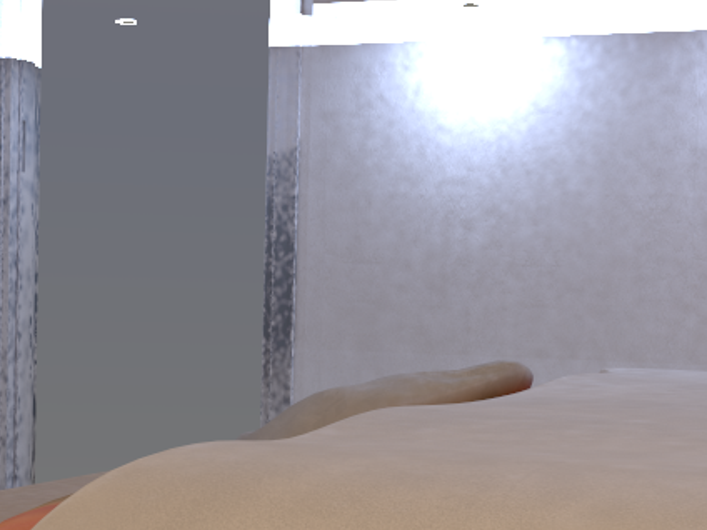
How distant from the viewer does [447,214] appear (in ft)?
13.0

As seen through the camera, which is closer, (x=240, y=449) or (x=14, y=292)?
(x=240, y=449)

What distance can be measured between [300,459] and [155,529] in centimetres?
12

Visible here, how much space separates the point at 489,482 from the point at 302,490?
0.36ft

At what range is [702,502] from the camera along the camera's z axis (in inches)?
31.8

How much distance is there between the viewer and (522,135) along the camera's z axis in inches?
153

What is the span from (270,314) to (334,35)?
778mm

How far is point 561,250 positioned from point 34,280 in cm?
171

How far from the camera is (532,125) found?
3876mm

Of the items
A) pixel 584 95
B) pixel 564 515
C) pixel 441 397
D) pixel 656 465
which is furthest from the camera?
pixel 584 95

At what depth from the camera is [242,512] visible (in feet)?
2.77

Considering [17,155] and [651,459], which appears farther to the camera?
[17,155]

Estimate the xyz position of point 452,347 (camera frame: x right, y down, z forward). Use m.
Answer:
(0.26, 0.22, 3.93)

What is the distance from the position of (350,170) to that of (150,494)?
126 inches

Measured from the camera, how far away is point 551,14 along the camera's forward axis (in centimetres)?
387

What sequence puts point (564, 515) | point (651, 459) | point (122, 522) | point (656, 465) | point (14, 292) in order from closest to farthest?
1. point (564, 515)
2. point (122, 522)
3. point (656, 465)
4. point (651, 459)
5. point (14, 292)

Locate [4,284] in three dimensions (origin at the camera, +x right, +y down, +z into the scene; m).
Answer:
(-1.05, 0.06, 4.45)

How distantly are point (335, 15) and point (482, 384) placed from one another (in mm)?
2278

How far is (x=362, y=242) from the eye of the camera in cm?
404

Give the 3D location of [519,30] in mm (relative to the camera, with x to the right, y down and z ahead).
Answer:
(431, -603, 3899)

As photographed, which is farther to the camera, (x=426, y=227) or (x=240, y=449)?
(x=426, y=227)

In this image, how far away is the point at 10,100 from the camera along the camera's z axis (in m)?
4.46

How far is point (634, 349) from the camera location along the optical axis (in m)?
3.75
